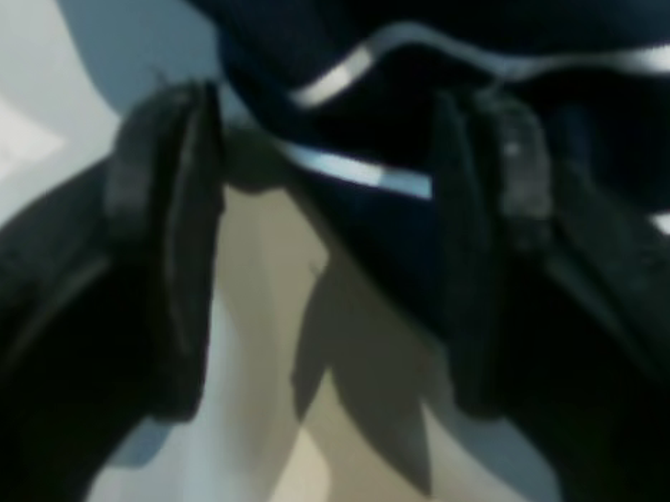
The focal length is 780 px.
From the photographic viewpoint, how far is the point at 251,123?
0.405 feet

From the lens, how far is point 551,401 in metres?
0.082

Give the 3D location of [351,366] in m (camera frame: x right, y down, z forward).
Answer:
(0.003, 0.019, 0.129)

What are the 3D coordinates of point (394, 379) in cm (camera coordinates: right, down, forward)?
(1.0, 2.1, 13.1)

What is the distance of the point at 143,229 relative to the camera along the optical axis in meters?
0.078

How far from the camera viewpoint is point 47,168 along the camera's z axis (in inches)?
4.59

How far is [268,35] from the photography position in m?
0.103

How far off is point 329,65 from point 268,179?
0.085ft

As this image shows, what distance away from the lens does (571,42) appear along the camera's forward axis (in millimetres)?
105

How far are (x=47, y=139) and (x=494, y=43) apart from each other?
0.067 m

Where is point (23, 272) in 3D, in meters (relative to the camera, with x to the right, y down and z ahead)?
(-0.029, 0.002, 0.073)

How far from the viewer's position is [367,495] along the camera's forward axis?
130 millimetres

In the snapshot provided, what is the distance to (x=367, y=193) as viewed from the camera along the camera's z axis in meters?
0.112

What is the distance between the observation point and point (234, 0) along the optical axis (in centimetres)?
10.2
